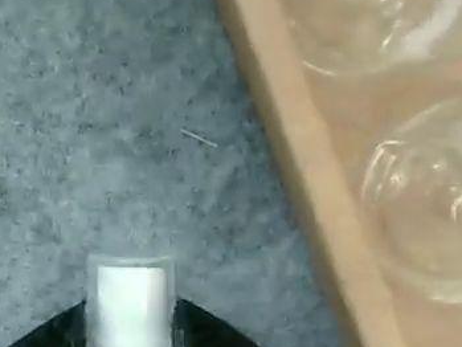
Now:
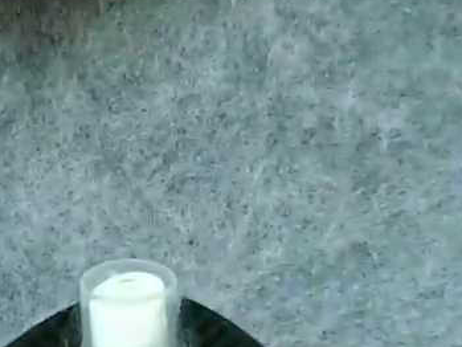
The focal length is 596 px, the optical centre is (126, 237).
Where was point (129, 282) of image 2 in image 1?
moved
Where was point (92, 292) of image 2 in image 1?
moved
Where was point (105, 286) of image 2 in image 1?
moved
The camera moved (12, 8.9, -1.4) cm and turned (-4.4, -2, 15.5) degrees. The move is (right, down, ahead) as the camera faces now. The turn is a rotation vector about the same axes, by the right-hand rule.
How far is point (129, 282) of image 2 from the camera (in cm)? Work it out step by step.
Match in image 1: it moved, so can't triangulate
Depth: about 12.9 cm
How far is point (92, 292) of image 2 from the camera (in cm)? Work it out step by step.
Match in image 1: it moved, so can't triangulate
Depth: about 12.7 cm
